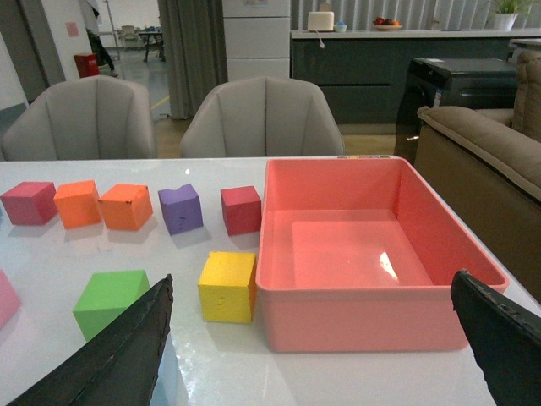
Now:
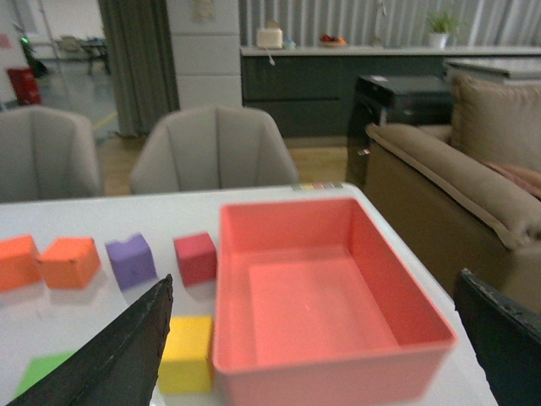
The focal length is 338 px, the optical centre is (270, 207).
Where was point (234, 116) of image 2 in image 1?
[283, 87]
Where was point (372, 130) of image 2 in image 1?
[423, 112]
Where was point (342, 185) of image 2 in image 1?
[390, 157]
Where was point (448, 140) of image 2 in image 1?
[509, 124]
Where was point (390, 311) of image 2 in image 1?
[435, 266]
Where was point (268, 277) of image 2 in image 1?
[310, 232]
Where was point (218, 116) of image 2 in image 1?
[267, 86]
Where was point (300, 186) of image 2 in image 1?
[346, 156]
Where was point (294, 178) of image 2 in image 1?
[340, 149]
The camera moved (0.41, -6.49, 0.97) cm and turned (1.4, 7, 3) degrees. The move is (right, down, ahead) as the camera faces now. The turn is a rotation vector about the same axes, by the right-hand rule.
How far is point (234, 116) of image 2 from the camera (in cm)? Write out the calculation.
In image 1: (283, 87)
Lens distortion: small
With the camera's turn undone = (283, 87) rotated by (-1.4, -7, -3) degrees = (236, 96)
Parallax in y = 96 - 116 = -20 px
Pixels from centre = 96 - 207 = -111 px
Depth = (focal length × move down - pixels from centre × move ahead) / parallax = (338 × (-6.49) - (-111) × 0.97) / (-20) = (-2193.62 - (-107.67)) / (-20) = -2085.95 / (-20) = 104.3 cm
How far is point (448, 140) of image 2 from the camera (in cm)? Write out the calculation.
In image 1: (509, 124)
Lens distortion: small
With the camera's turn undone = (509, 124) rotated by (-1.4, -7, -3) degrees = (447, 128)
Parallax in y = 128 - 140 = -12 px
Pixels from centre = 128 - 207 = -79 px
Depth = (focal length × move down - pixels from centre × move ahead) / parallax = (338 × (-6.49) - (-79) × 0.97) / (-12) = (-2193.62 - (-76.63)) / (-12) = -2116.99 / (-12) = 176.4 cm
